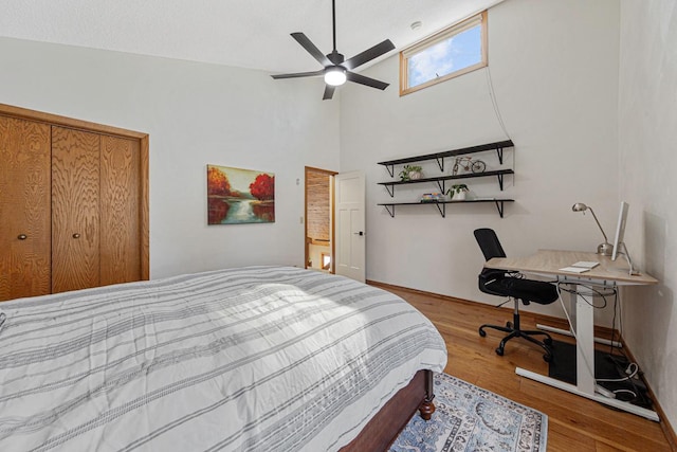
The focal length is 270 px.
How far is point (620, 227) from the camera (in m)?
1.83
